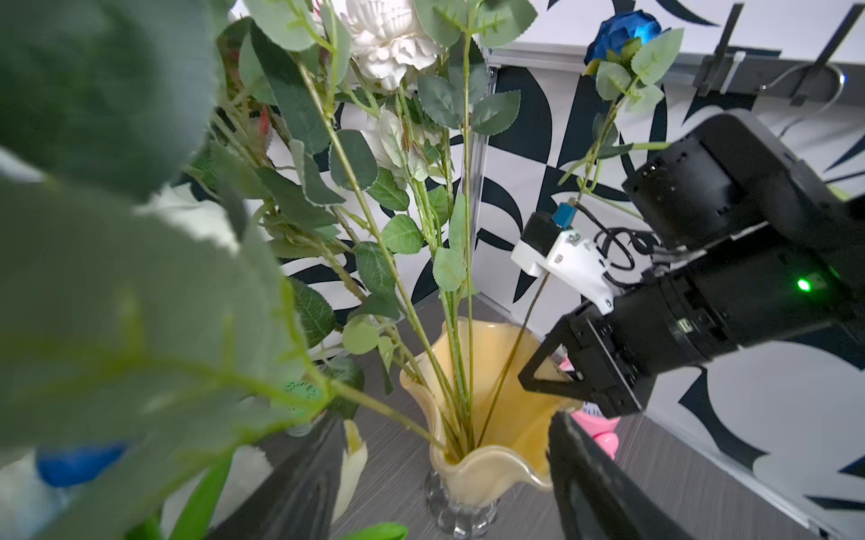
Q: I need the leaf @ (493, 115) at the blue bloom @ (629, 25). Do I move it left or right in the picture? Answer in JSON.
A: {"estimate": "right"}
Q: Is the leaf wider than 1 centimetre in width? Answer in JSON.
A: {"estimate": true}
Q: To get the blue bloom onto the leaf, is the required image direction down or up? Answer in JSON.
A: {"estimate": "down"}
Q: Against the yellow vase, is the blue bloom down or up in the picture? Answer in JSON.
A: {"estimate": "up"}
